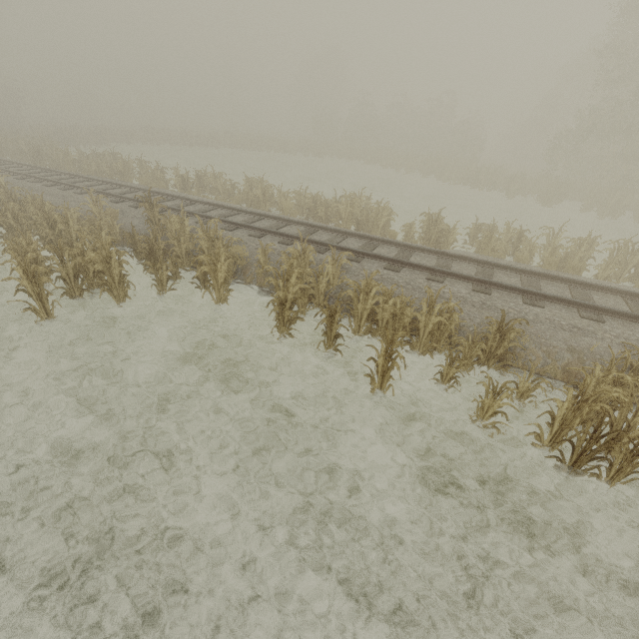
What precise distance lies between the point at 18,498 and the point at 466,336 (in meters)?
8.42

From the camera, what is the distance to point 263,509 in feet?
14.9

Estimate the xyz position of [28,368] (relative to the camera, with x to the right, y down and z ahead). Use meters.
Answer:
(-5.92, 1.01, 6.50)

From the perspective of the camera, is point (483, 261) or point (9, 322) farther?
point (483, 261)

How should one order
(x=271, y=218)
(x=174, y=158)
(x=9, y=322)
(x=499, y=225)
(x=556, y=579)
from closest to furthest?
1. (x=556, y=579)
2. (x=9, y=322)
3. (x=271, y=218)
4. (x=499, y=225)
5. (x=174, y=158)

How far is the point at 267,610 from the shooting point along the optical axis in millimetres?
3609

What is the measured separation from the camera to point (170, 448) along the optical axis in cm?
524

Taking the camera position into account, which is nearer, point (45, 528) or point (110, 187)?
point (45, 528)

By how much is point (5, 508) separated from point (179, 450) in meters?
2.19

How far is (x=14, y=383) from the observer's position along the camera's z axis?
6.15m

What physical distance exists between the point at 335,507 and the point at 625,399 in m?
4.42

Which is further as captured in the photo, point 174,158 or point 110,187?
point 174,158

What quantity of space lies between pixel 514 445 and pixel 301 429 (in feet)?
12.6

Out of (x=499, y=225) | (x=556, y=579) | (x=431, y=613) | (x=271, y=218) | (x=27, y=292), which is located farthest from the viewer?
(x=499, y=225)

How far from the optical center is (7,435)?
522 cm

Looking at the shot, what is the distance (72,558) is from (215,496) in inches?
67.3

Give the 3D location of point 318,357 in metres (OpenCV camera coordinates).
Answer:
(-0.04, 0.90, 7.47)

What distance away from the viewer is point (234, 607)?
3.61 meters

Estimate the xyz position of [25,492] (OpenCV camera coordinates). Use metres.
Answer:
(-4.15, 2.44, 4.50)

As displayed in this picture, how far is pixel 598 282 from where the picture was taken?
9.90 metres

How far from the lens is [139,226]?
467 inches

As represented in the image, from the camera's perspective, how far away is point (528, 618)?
370 cm
